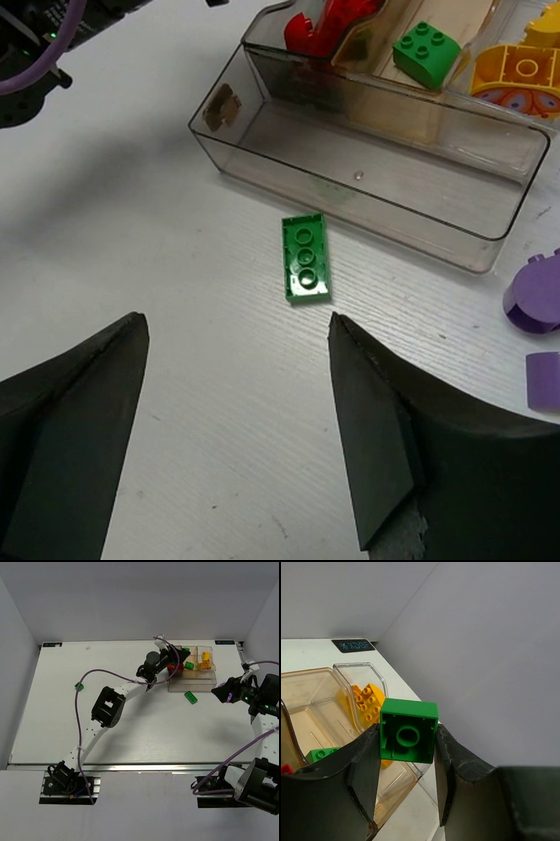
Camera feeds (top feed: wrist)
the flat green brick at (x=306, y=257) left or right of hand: right
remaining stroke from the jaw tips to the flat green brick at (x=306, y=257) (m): 0.151
